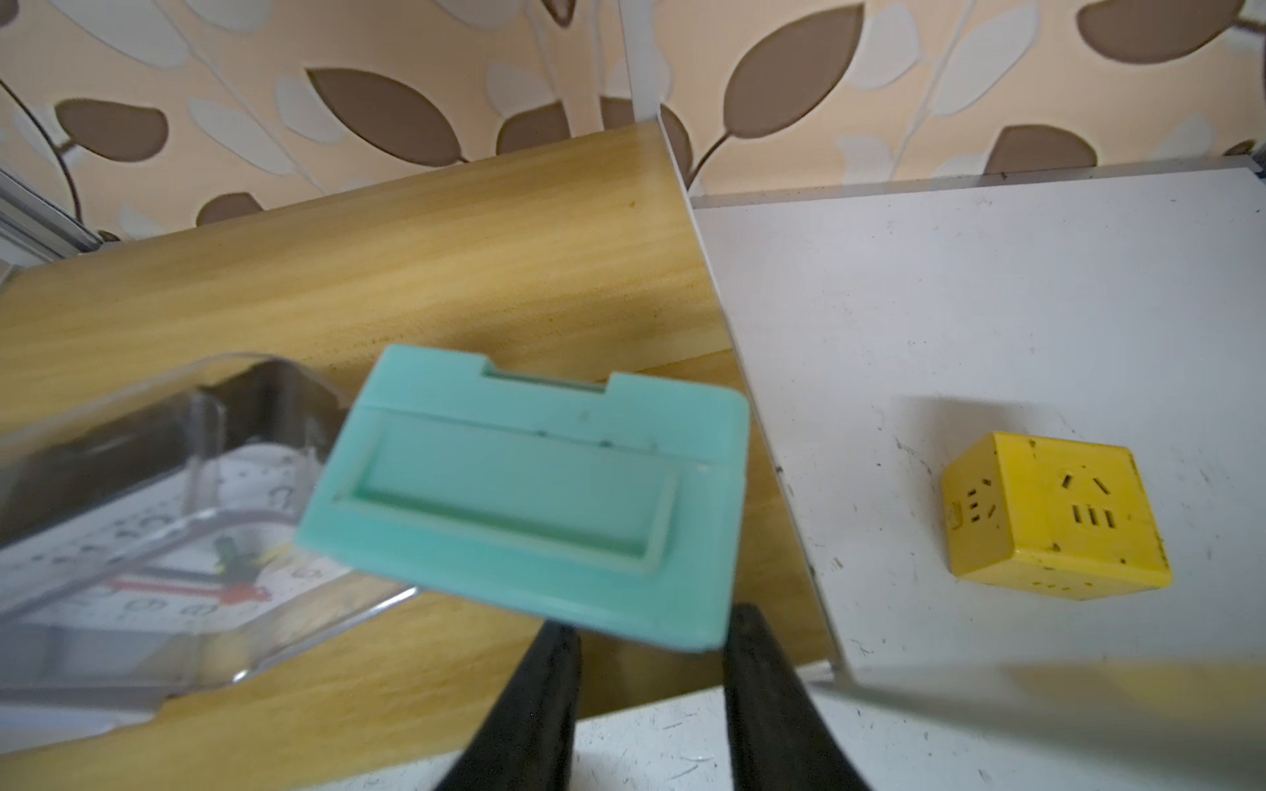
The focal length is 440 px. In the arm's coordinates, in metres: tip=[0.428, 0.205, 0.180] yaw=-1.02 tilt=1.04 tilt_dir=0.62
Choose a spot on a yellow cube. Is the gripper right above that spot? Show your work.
Yellow cube: at (1055, 521)
Going straight down, the gripper lands at: (646, 639)
Offset right in the picture ≈ 0.172 m
Offset up in the picture ≈ 0.053 m
Picture right, in the arm's axes = (cos(yaw), sin(yaw)) = (cos(-1.02), sin(-1.02)) = (0.523, -0.852)
Picture up, in the arm's axes = (-sin(yaw), cos(yaw)) = (0.852, 0.523)
Move = offset right * picture right + offset up * picture up = 0.172 * (0.523, -0.852) + 0.053 * (0.852, 0.523) = (0.135, -0.119) m
New position = tip + move = (0.428, 0.205) + (0.135, -0.119) = (0.563, 0.086) m
Distance to move = sqrt(0.135^2 + (-0.119)^2) = 0.180 m
Lined up (within 0.02 m)? 0.180 >= 0.02, so no
